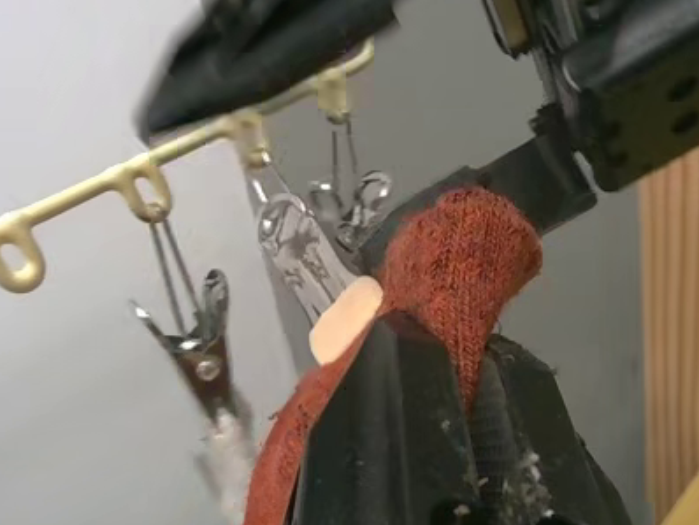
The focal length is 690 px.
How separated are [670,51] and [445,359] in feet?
0.22

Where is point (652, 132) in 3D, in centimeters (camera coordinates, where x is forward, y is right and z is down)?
(12.3, 5.4, -2.3)

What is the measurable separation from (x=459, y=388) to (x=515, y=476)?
0.01m

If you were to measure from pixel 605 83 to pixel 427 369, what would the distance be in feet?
0.21

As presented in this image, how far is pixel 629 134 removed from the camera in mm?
121

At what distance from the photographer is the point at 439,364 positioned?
0.08 metres

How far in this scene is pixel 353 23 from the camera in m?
0.12

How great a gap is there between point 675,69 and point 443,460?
82 mm

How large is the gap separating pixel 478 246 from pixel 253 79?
51mm

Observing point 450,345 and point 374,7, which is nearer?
point 450,345

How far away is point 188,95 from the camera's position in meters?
0.13

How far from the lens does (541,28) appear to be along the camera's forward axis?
0.418 ft

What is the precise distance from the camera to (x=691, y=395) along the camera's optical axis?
1.730ft

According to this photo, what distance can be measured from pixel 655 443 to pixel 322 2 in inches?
22.19

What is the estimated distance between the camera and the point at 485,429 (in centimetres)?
7.3

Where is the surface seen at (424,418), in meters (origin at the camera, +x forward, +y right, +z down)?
(0.067, 0.007, 0.015)

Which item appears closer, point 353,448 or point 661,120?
point 353,448

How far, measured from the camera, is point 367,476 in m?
0.06

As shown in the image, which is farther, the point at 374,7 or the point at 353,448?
the point at 374,7

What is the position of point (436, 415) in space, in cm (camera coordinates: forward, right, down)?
(6.8, 0.9, 1.5)

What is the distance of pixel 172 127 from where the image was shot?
131 mm
